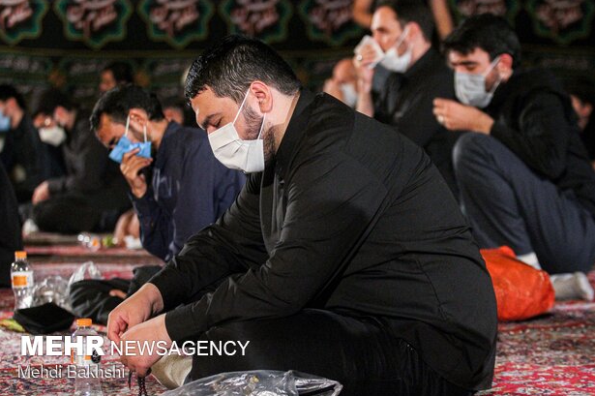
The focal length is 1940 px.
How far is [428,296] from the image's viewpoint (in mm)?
3792

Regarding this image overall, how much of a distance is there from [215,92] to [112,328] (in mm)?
521

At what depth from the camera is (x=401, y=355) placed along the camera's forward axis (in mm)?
3784

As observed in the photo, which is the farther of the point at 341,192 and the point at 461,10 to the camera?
the point at 461,10

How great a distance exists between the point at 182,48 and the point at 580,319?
12.4 metres

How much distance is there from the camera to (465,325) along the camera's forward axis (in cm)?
379

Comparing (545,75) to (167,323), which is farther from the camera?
(545,75)

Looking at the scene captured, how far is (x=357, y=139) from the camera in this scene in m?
3.73

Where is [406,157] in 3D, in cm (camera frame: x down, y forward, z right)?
(-8, 385, 22)

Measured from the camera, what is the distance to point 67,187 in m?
13.1

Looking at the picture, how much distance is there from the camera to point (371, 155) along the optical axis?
373 centimetres

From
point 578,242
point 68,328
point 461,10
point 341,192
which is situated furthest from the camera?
point 461,10

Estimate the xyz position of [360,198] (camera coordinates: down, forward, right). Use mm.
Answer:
(0, 3656, 118)

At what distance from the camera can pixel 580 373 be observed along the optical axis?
4802mm

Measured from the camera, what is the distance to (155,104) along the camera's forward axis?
21.5 ft

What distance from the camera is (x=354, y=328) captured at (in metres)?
3.78

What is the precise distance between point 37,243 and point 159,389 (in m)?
7.72

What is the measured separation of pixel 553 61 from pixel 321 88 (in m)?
2.05

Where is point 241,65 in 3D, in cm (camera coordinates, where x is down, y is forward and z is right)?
(-27, 388, -11)

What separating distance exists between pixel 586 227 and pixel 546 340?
173cm

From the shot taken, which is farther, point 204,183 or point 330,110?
point 204,183

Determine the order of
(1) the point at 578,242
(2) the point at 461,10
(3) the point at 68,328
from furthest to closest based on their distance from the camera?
1. (2) the point at 461,10
2. (1) the point at 578,242
3. (3) the point at 68,328

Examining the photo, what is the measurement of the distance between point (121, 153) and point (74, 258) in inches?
148
